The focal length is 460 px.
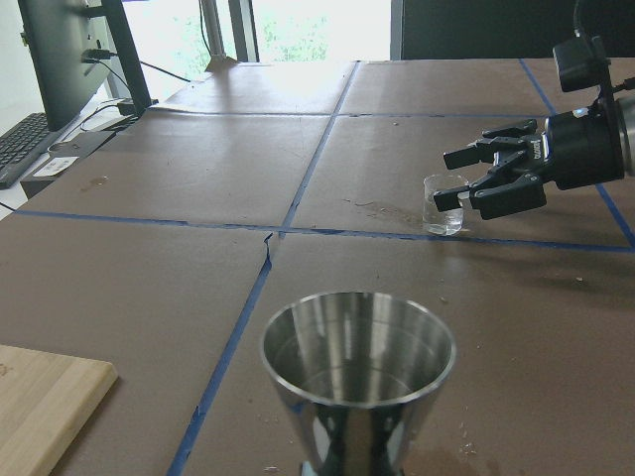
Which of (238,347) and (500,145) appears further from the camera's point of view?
(500,145)

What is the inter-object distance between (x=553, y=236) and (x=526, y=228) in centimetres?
3.0

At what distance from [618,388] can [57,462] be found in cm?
43.0

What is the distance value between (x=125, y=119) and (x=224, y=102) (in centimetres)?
30.2

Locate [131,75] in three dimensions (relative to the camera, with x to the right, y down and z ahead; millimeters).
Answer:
(-412, -364, 1017)

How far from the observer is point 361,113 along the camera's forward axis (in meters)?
0.90

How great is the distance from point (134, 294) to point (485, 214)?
0.38 m

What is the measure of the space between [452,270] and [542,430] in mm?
191

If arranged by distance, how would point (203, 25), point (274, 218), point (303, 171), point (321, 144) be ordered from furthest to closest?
point (203, 25)
point (321, 144)
point (303, 171)
point (274, 218)

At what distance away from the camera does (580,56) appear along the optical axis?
40.3 centimetres

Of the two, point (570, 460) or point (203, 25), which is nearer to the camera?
point (570, 460)

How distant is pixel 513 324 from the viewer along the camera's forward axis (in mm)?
422

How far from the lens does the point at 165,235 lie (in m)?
0.58

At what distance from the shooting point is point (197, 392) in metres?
0.38

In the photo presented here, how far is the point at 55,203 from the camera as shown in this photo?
0.67 meters

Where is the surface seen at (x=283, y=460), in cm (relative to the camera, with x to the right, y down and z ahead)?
(-2.5, 15.7, 32.9)

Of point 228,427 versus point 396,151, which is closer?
point 228,427

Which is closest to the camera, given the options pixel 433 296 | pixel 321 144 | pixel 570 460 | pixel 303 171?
pixel 570 460

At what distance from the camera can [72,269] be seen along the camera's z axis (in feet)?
1.75

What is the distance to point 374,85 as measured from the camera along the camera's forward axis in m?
1.04

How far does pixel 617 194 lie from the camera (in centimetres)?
59.4

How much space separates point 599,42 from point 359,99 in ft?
1.96

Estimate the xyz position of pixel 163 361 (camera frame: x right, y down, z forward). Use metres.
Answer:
(-0.138, 0.108, 0.411)
